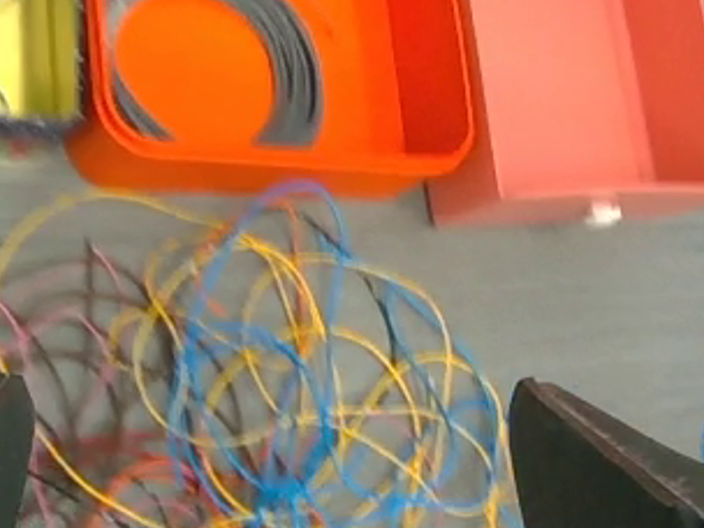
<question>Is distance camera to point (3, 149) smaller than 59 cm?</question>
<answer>yep</answer>
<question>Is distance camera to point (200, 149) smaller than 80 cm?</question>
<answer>yep</answer>
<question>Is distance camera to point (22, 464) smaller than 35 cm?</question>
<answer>yep</answer>
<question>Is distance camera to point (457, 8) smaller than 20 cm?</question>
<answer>nope</answer>
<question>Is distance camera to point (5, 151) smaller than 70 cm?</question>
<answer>yep</answer>
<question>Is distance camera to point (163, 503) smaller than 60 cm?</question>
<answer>yep</answer>
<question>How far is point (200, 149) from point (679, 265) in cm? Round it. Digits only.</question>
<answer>35</answer>
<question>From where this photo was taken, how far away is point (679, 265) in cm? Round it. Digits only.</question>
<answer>59</answer>
